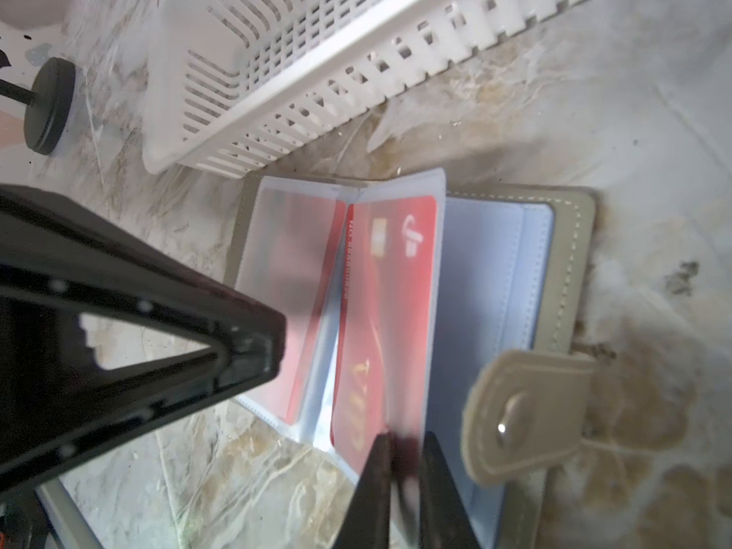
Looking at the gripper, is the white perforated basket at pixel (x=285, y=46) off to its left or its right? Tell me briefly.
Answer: Easy: left.
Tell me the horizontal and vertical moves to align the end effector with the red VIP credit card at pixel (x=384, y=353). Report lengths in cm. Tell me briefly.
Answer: About 0.7 centimeters left and 2.1 centimeters up.
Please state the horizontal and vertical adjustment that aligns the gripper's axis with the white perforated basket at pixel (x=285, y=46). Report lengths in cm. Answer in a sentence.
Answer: The gripper should go 6.7 centimeters left and 10.4 centimeters up.
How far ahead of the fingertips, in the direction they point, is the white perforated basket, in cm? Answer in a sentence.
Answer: That'd be 14.7 centimeters.
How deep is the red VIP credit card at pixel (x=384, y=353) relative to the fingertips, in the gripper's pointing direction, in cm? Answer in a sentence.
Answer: It's 1.4 centimeters.
